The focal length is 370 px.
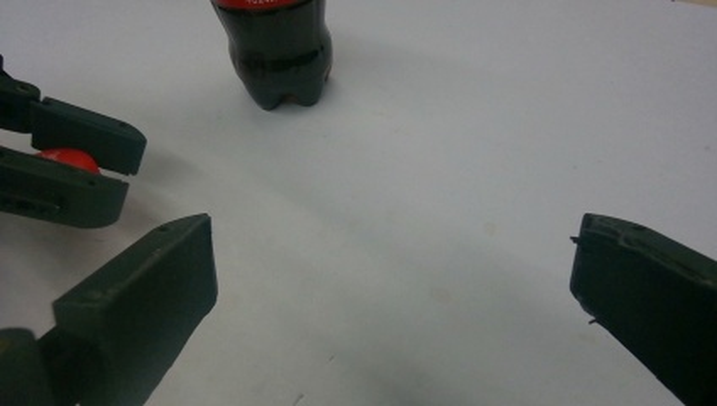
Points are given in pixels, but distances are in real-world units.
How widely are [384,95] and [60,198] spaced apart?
18.2cm

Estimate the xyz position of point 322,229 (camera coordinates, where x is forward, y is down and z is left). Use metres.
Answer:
(0.181, 0.013, 0.018)

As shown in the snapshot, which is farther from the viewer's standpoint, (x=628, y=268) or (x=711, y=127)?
(x=711, y=127)

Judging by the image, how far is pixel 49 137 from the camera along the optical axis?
16.0cm

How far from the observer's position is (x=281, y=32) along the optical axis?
0.617 ft

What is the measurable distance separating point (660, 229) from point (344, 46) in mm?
232

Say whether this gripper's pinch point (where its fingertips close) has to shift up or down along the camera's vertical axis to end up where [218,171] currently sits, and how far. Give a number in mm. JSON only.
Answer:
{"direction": "up", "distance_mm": 24}

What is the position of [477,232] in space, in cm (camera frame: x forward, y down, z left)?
(17.5, 1.4, -5.7)

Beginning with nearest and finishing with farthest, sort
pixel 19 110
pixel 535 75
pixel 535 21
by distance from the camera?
pixel 19 110, pixel 535 75, pixel 535 21

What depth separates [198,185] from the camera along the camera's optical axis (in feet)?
0.66

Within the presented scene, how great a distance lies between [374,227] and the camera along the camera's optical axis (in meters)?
0.18

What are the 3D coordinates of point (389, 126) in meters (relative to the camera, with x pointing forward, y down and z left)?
(0.224, -0.047, -0.019)

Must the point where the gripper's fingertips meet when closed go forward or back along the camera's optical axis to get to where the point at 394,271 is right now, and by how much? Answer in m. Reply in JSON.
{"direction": "forward", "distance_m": 0.053}

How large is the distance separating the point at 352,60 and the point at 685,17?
265 mm

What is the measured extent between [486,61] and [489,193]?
123 millimetres

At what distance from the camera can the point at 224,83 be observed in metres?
0.26

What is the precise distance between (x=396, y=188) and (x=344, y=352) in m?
0.09

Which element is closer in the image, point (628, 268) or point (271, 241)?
point (628, 268)

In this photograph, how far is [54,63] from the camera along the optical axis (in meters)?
0.29

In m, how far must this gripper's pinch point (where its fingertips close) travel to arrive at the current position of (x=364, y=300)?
0.06

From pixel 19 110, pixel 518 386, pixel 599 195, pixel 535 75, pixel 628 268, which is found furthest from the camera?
pixel 535 75

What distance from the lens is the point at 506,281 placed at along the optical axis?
0.522ft

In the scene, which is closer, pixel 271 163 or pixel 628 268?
pixel 628 268

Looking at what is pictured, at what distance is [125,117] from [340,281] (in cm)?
19.0

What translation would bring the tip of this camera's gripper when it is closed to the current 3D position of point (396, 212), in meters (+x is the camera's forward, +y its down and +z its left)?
(0.072, -0.002, -0.011)

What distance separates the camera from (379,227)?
0.589 ft

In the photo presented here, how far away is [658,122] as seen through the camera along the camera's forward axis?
21.5 centimetres
